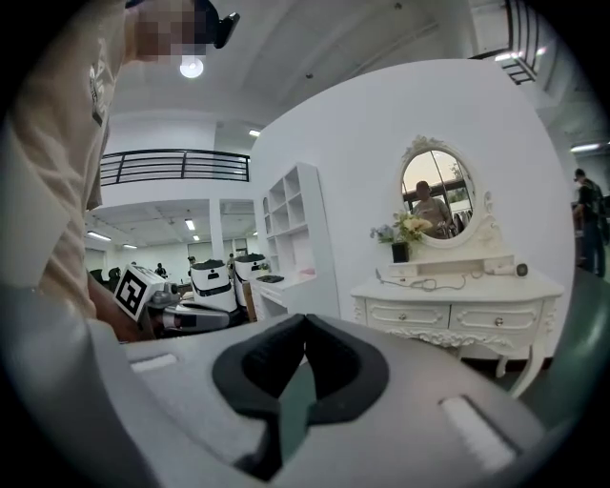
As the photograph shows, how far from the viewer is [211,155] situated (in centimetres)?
287.2

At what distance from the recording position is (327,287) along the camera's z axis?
1.398 metres

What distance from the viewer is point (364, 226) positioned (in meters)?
1.167

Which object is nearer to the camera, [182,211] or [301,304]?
[301,304]

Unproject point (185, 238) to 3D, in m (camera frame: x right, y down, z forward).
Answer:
(-4.893, -0.142, 4.874)

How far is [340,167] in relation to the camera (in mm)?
1275

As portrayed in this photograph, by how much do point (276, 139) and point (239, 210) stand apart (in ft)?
7.851

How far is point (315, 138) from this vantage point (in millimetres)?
1467

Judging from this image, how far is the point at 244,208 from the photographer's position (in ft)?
12.492

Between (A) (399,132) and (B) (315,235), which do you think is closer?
(A) (399,132)

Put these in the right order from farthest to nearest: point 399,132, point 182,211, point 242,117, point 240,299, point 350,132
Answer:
point 242,117 > point 182,211 > point 240,299 > point 350,132 > point 399,132

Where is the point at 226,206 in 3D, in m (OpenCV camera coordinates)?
(-1.996, -0.904, 3.310)

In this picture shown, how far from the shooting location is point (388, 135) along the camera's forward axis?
0.878m

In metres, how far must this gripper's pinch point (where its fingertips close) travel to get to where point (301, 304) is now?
1.201

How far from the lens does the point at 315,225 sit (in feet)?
4.582

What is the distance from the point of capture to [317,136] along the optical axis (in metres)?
1.445

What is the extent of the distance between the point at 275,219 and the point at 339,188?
96.0cm

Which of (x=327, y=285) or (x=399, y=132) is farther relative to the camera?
(x=327, y=285)

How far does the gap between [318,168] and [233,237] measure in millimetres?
5054

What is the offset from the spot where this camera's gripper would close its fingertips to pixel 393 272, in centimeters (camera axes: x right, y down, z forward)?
(58.0, 14.3, 74.5)

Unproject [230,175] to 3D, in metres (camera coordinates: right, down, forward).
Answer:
(-1.826, -1.608, 3.079)

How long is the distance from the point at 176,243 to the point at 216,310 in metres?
7.095

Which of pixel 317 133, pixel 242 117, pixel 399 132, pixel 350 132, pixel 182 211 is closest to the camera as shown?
pixel 399 132

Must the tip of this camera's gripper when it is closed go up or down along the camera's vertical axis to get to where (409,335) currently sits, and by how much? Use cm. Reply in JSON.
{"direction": "down", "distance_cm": 38.7}

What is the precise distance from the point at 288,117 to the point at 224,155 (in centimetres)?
213.0

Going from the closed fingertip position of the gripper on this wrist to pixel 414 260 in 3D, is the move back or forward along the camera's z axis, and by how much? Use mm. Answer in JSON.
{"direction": "forward", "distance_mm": 663}

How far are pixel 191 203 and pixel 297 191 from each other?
8.519 feet
